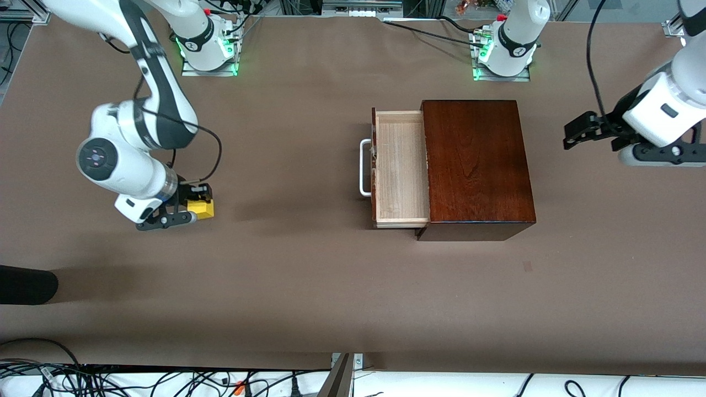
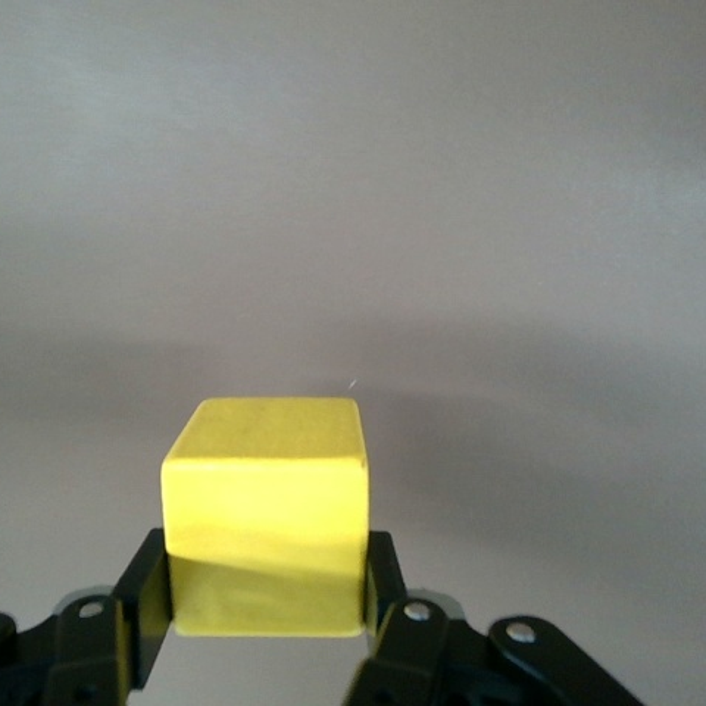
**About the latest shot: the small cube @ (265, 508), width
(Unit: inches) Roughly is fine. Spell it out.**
two inches

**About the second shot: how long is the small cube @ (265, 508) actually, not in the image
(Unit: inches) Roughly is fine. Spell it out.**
three inches

